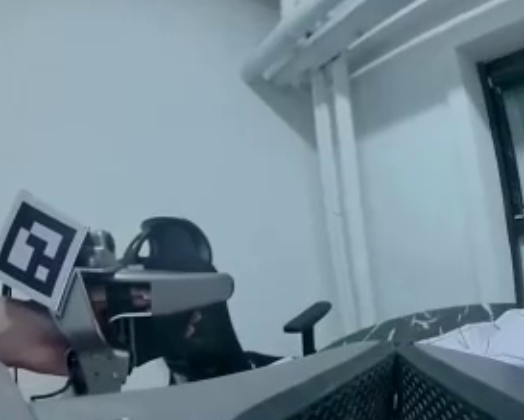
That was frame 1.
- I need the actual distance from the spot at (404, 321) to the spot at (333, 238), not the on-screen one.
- Around 0.77 m.
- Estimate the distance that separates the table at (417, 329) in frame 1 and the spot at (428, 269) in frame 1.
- About 0.64 m apart.
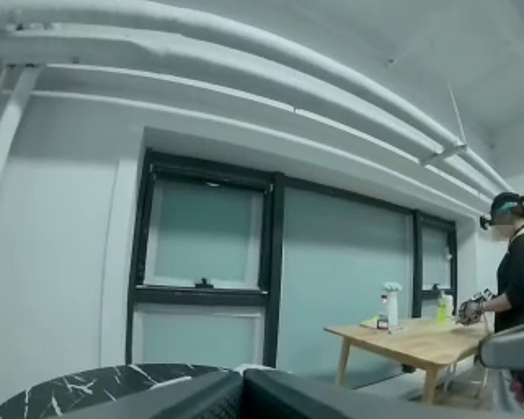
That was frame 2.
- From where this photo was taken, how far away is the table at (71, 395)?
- It's 0.39 m away.
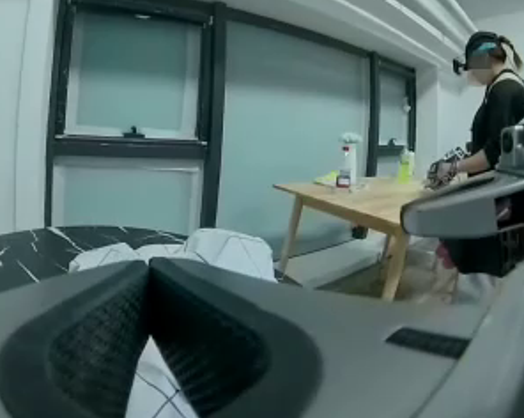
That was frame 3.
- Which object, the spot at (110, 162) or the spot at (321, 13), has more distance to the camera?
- The spot at (321, 13) lies farther out.
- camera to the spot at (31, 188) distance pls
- Maybe 0.75 m.
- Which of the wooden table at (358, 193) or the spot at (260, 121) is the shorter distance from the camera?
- The nearer one is the wooden table at (358, 193).
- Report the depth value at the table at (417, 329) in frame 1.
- Roughly 0.69 m.
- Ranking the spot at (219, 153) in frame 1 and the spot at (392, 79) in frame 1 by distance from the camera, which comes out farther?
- The spot at (219, 153) in frame 1 is deeper.
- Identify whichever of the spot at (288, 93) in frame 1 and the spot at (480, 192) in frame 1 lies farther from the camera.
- The farther one is the spot at (288, 93) in frame 1.
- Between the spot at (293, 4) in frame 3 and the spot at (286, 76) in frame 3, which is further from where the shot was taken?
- My answer is the spot at (286, 76) in frame 3.
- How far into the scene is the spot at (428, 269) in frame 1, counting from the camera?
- It's about 1.21 m away.
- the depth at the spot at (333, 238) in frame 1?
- Roughly 1.53 m from the viewpoint.
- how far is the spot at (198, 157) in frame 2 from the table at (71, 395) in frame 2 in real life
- Roughly 1.40 m in a straight line.
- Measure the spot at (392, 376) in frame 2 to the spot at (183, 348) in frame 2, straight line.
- It comes to 2.04 m.
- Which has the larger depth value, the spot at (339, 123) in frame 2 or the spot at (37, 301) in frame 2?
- Looks like the spot at (339, 123) in frame 2.
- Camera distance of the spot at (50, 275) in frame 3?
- The depth is 0.42 m.
